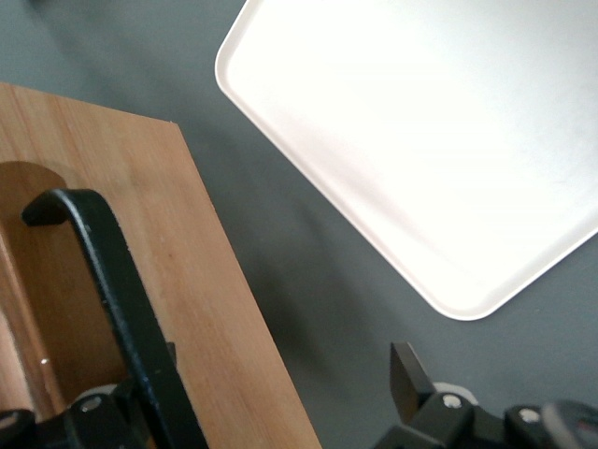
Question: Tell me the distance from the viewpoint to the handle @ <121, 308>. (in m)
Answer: 0.111 meters.

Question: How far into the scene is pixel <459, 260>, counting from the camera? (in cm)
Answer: 31.5 centimeters.

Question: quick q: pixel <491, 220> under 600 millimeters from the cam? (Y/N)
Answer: Y.

